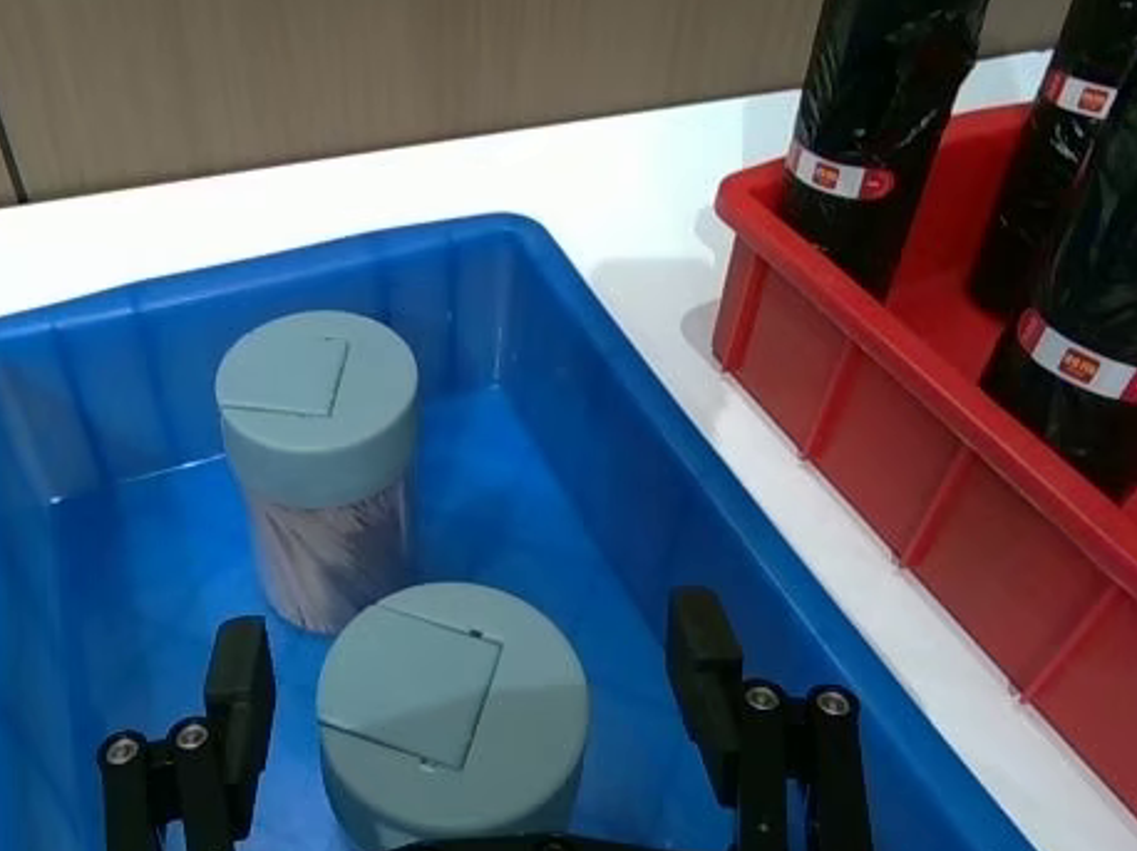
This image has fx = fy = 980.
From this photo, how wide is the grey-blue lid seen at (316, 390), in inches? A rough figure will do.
roughly 2 inches
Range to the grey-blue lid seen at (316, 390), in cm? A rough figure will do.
roughly 23 centimetres
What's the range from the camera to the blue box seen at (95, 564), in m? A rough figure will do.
roughly 0.29 metres
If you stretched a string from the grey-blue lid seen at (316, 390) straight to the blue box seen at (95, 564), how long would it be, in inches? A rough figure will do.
roughly 4 inches
